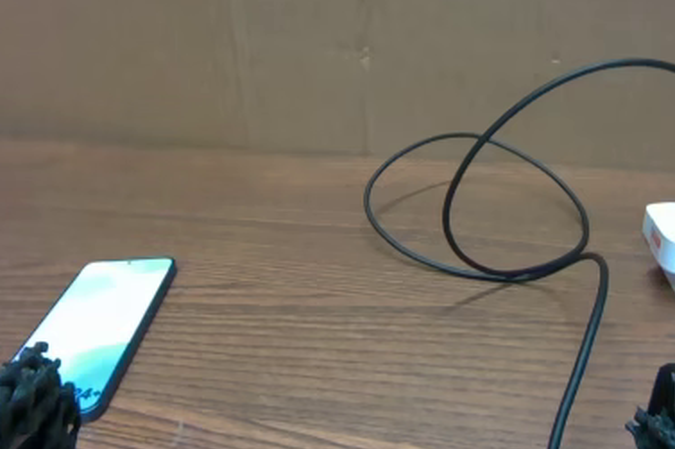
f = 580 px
Relative to the TCP, is the phone at (x=93, y=326) off to the right? No
How far forward until the jaws are level with the phone at (x=93, y=326), in centimetres? 24.2
